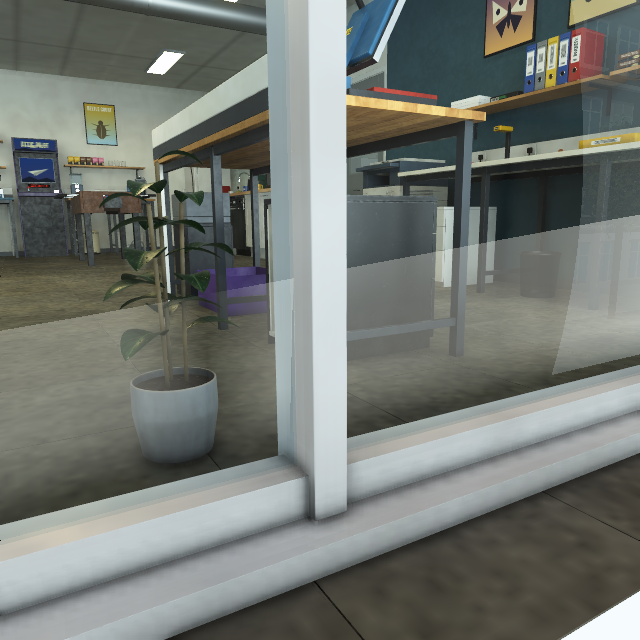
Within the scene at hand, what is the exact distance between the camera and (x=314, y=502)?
82.0 centimetres

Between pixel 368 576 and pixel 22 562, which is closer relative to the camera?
pixel 22 562

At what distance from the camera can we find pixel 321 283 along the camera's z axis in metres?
0.761

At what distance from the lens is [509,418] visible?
1.054 m

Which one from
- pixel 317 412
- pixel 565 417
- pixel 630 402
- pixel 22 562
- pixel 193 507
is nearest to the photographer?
pixel 22 562

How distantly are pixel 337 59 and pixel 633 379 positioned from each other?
42.23 inches

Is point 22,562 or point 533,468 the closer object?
point 22,562

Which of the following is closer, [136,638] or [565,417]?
[136,638]

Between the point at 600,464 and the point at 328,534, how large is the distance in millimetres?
647

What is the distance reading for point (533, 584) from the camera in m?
0.752

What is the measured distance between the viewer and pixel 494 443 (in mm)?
1039

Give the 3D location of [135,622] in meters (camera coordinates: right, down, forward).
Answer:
(-0.224, 0.367, 0.637)

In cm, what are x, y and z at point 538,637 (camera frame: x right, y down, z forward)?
(27.3, 39.7, 65.7)

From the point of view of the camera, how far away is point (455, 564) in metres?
0.797

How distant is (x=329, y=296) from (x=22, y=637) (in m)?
0.559

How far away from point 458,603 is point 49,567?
1.755 ft

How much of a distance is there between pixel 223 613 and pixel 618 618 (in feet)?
20.942

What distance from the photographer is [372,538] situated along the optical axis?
80.9 cm

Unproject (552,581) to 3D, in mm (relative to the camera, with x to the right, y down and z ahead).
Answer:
(335, 377, 758)

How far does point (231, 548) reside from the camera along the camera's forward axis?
0.760 m

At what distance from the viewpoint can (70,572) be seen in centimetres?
66.8

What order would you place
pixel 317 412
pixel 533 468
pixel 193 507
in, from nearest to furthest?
pixel 193 507, pixel 317 412, pixel 533 468

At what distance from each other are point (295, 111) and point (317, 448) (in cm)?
49.6
